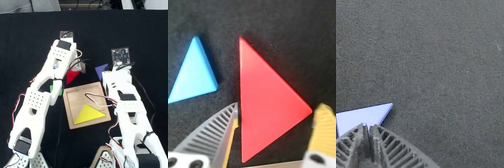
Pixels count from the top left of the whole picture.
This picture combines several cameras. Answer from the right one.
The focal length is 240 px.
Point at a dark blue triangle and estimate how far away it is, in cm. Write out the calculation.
Position in the image: (366, 114)
Endpoints: (336, 125), (386, 115)
Size in the image = √((386 - 336)² + (125 - 115)²) = 51 px
Real size ≈ 4.0 cm
Depth = focal length · real size / size in the image = 240 · 4.0 / 51 = 18.8 cm
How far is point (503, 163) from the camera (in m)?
0.19
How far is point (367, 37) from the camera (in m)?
0.23
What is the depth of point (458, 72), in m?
0.22
